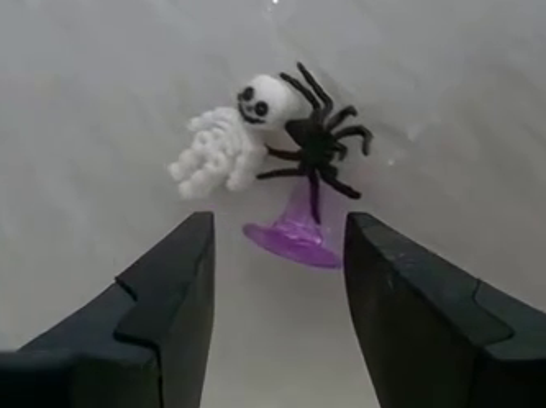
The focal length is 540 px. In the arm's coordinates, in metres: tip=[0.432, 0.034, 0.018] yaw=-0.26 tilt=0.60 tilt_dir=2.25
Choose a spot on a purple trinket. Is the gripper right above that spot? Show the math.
Purple trinket: at (297, 228)
Where the gripper would land: (315, 237)
Error right in the image ≈ -0.005 m
Error up in the image ≈ 0.002 m
Image right, in the arm's axes = (cos(yaw), sin(yaw)) = (cos(-0.26), sin(-0.26)) = (0.966, -0.257)
Image up, in the arm's axes = (-sin(yaw), cos(yaw)) = (0.257, 0.966)
Move = error right * image right + error up * image up = -0.005 * (0.966, -0.257) + 0.002 * (0.257, 0.966) = (-0.004, 0.003) m
Goal = tip + move = (0.432, 0.034) + (-0.004, 0.003) = (0.428, 0.037) m
Distance to move = sqrt((-0.004)^2 + 0.003^2) = 0.005 m
Lined up (within 0.02 m)? 0.005 < 0.02, so yes
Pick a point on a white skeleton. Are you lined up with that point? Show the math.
White skeleton: at (232, 141)
Where the gripper would land: (315, 237)
Error right in the image ≈ -0.017 m
Error up in the image ≈ 0.021 m
Image right, in the arm's axes = (cos(yaw), sin(yaw)) = (cos(-0.26), sin(-0.26)) = (0.966, -0.257)
Image up, in the arm's axes = (-sin(yaw), cos(yaw)) = (0.257, 0.966)
Move = error right * image right + error up * image up = -0.017 * (0.966, -0.257) + 0.021 * (0.257, 0.966) = (-0.011, 0.025) m
Goal = tip + move = (0.432, 0.034) + (-0.011, 0.025) = (0.421, 0.059) m
Distance to move = sqrt((-0.011)^2 + 0.025^2) = 0.027 m
Lined up (within 0.02 m)? 0.027 >= 0.02, so no
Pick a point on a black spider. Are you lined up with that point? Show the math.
Black spider: at (313, 143)
Where the gripper would land: (315, 237)
Error right in the image ≈ 0.000 m
Error up in the image ≈ 0.021 m
Image right, in the arm's axes = (cos(yaw), sin(yaw)) = (cos(-0.26), sin(-0.26)) = (0.966, -0.257)
Image up, in the arm's axes = (-sin(yaw), cos(yaw)) = (0.257, 0.966)
Move = error right * image right + error up * image up = 0.000 * (0.966, -0.257) + 0.021 * (0.257, 0.966) = (0.005, 0.020) m
Goal = tip + move = (0.432, 0.034) + (0.005, 0.020) = (0.437, 0.054) m
Distance to move = sqrt(0.005^2 + 0.020^2) = 0.021 m
Lined up (within 0.02 m)? 0.021 >= 0.02, so no
